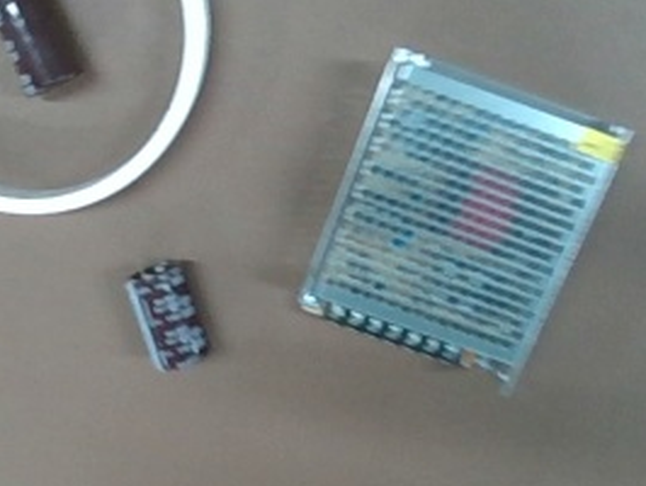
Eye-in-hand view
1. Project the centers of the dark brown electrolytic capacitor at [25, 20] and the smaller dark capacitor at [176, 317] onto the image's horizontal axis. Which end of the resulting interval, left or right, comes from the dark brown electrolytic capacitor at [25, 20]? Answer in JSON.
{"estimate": "left"}
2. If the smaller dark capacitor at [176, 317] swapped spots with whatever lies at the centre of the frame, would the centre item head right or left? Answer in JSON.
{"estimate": "left"}
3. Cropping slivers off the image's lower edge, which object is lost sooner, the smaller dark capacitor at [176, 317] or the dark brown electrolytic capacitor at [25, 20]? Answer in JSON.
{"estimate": "the smaller dark capacitor"}
